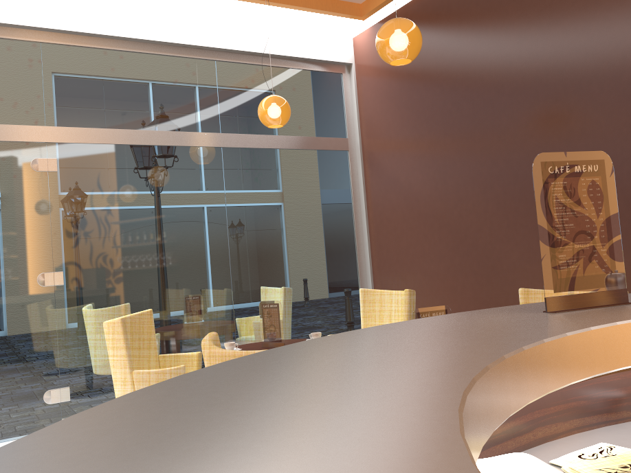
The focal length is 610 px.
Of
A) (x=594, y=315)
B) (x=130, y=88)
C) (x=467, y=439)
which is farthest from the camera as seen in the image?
(x=130, y=88)

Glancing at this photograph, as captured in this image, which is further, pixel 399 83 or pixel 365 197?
pixel 365 197

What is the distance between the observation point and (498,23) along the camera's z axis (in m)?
5.06

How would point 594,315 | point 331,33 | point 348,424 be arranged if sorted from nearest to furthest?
point 348,424
point 594,315
point 331,33

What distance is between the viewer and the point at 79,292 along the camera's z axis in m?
5.40

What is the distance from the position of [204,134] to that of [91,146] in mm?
1091

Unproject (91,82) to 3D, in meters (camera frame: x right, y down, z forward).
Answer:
(-2.05, -1.42, 5.58)

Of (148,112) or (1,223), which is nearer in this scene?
(1,223)

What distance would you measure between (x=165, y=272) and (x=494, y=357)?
201 inches

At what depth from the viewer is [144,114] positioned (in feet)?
19.0

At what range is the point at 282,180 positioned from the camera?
6494mm

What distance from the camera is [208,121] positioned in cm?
612

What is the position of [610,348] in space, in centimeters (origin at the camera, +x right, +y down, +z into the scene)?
(61, 23, 127)

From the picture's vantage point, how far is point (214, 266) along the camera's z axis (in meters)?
6.04

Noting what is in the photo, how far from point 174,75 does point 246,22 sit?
3.22ft

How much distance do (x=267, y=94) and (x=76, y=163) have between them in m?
2.11

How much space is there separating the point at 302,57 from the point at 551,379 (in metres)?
5.96

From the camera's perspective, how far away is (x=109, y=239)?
5555mm

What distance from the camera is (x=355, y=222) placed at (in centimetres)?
692

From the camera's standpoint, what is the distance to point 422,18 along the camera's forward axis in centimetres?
594

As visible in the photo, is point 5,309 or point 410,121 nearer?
point 5,309

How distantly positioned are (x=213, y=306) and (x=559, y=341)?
508cm

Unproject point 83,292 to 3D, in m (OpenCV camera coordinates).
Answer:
(-2.05, 0.49, 5.41)
